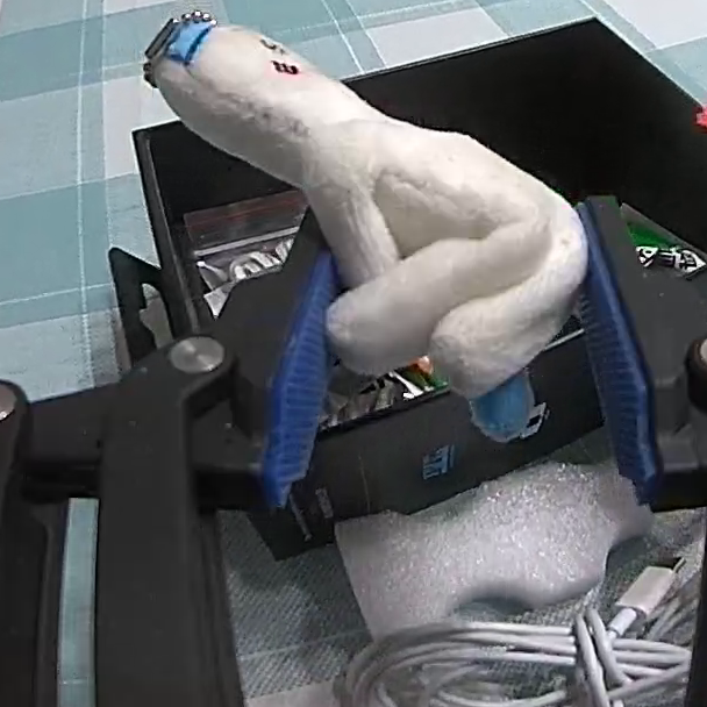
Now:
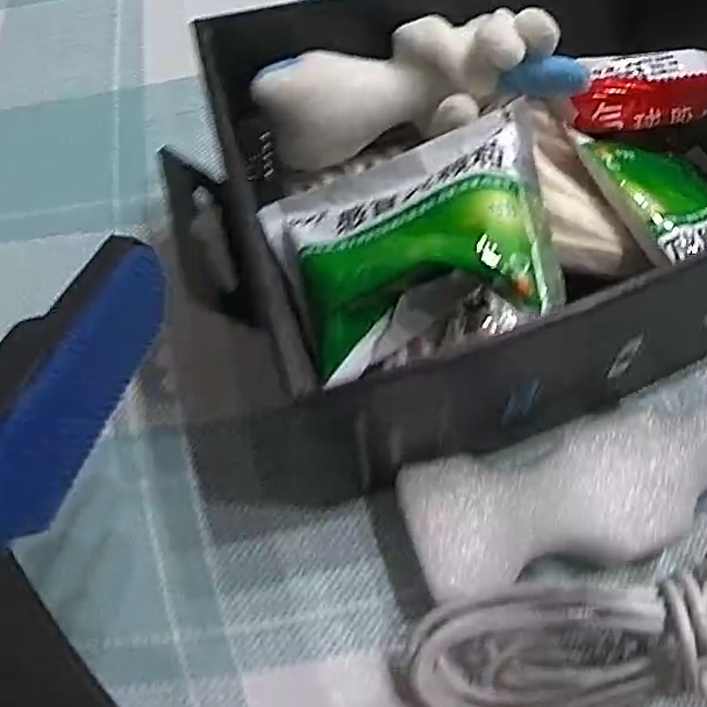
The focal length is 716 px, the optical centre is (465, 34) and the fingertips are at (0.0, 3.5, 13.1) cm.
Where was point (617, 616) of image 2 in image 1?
[535, 651]
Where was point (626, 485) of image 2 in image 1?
[541, 534]
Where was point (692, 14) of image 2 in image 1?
[607, 90]
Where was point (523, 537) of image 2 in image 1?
[449, 582]
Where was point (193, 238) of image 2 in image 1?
[141, 328]
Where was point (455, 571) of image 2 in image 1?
[390, 614]
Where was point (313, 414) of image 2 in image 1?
[255, 476]
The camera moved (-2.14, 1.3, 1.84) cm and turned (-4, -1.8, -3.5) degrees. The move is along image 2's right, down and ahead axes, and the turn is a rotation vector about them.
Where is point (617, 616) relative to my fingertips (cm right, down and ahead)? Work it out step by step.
Match in image 1: (535, 651)
Lens distortion: too large to triangulate
Depth: about 11.3 cm
Right of the camera: about 3.3 cm
Down from the camera: about 12.5 cm
Offset = (right, down, depth) - fingertips = (3.3, 12.5, 11.3) - (0.0, 3.5, 13.1) = (3.3, 9.0, -1.8) cm
Would the fingertips close on that exact spot? no
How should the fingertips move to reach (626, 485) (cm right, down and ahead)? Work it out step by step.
Match in image 1: (541, 534)
Lens distortion: too large to triangulate
Depth: about 14.5 cm
Right of the camera: about 3.9 cm
Down from the camera: about 10.9 cm
Offset = (right, down, depth) - fingertips = (3.9, 10.9, 14.5) - (0.0, 3.5, 13.1) = (3.9, 7.4, 1.4) cm
Would the fingertips close on that exact spot? no
